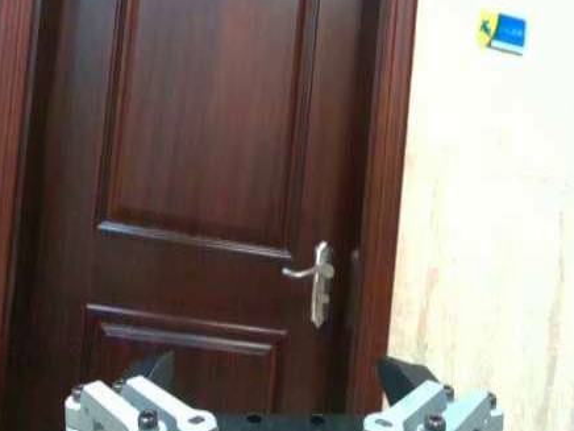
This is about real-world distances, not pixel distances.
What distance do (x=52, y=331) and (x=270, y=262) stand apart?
0.483m

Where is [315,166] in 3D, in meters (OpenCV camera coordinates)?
(0.064, -0.085, 1.005)

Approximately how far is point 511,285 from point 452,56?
41.0 cm

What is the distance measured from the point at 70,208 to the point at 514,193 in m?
0.985

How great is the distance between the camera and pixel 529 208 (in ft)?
3.340

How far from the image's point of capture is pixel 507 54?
1.017 m

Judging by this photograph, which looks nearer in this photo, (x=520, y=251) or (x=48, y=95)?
(x=48, y=95)

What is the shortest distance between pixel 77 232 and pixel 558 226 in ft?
3.561

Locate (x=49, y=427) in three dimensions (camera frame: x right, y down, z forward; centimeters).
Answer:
(-50.4, 33.7, 86.3)

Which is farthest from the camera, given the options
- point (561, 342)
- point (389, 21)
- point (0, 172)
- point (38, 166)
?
point (561, 342)

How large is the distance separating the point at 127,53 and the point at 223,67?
0.212 meters

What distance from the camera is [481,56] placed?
1002mm

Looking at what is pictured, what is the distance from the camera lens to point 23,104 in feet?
2.540

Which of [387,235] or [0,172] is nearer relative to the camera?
[0,172]

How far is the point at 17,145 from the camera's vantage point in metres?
0.769

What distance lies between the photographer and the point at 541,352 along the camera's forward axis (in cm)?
101.5

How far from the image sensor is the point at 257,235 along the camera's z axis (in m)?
0.970

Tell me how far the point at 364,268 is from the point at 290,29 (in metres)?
0.444

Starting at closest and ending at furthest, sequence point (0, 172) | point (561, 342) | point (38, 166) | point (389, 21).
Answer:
point (0, 172)
point (38, 166)
point (389, 21)
point (561, 342)

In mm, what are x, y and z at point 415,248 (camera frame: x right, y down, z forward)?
(277, 54, 953)

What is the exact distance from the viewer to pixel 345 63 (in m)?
1.027

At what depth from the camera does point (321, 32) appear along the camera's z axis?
3.336ft

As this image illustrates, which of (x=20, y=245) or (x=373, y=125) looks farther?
(x=373, y=125)
